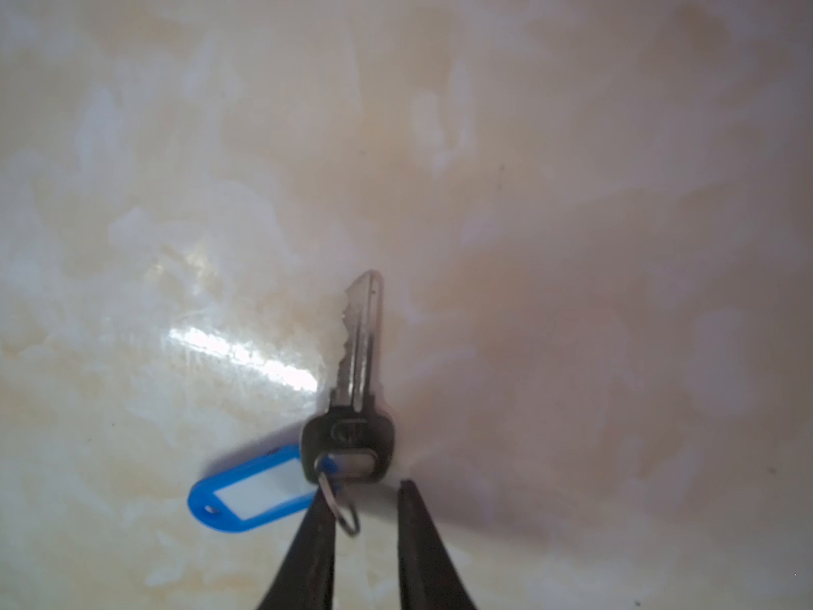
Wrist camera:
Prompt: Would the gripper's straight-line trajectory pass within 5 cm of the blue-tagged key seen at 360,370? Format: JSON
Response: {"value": true}

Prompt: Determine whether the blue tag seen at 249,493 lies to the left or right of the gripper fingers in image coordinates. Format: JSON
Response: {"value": "left"}

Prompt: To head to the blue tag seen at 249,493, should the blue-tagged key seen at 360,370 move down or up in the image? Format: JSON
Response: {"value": "down"}

